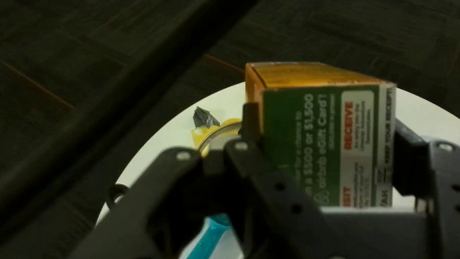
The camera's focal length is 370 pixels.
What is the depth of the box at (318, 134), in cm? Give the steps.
Physical size ≈ 4.9 cm
Edges: (258, 132), (392, 137)
Size in pixels = √((392 - 258)² + (137 - 132)²) = 134 px
Depth = focal length · physical size / size in pixels = 370 · 4.9 / 134 = 13.5 cm
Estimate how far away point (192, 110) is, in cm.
65.2
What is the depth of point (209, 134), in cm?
58.1
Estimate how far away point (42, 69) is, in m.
1.948
